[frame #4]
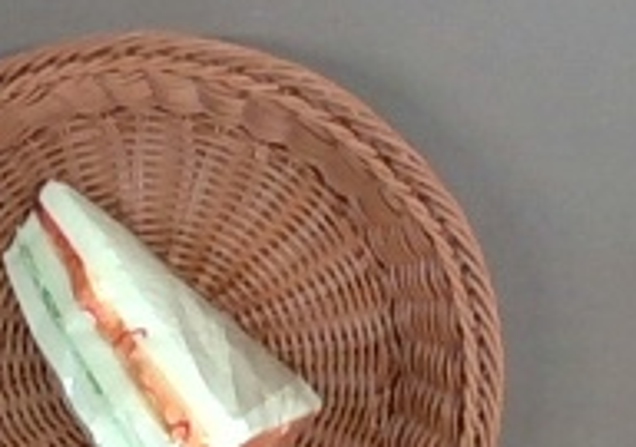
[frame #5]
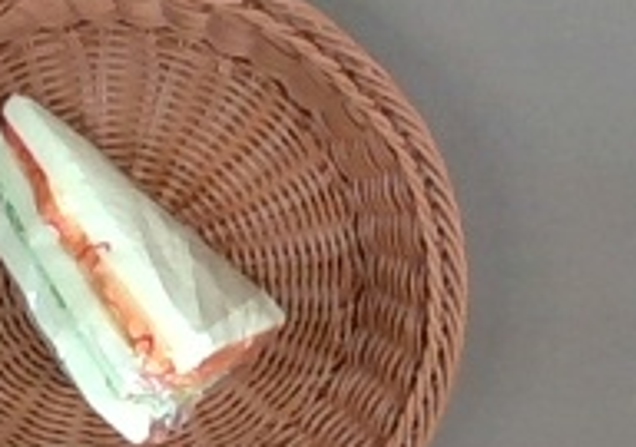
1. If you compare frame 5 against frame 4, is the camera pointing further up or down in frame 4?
up
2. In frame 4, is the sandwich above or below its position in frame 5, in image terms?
below
